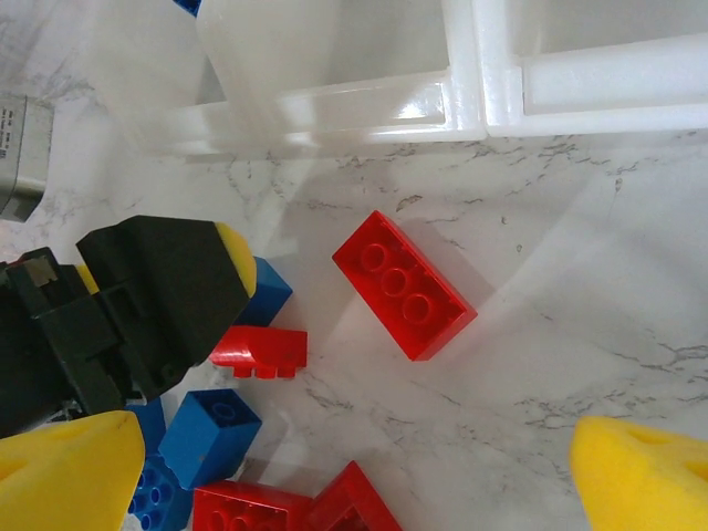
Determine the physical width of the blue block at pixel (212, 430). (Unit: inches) approx. 1.7 inches
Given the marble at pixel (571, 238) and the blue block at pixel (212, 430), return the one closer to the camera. the marble
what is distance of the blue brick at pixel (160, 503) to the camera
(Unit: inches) approx. 9.4 inches
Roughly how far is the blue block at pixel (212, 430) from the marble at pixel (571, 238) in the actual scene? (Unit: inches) approx. 7.5 inches
